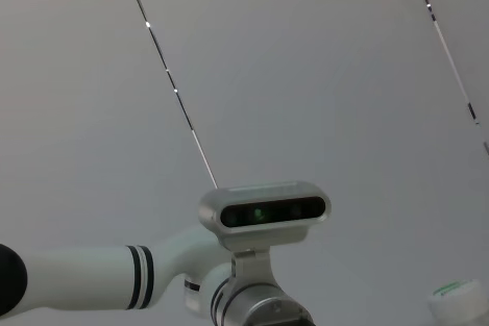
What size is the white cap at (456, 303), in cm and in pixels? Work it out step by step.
Physical size: about 3.1 cm
Edges: (432, 314), (484, 291)
Apparent size = sqrt((484 - 432)^2 + (314 - 291)^2) = 57 px
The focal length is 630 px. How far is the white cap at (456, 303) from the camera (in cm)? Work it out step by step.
Distance = focal length * physical size / apparent size = 630 * 3.1 / 57 = 34.3 cm
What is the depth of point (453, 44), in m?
0.94
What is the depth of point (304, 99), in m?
0.92
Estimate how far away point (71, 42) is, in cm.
87.2
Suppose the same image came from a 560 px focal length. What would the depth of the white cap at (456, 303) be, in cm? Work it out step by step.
Distance = focal length * physical size / apparent size = 560 * 3.1 / 57 = 30.5 cm
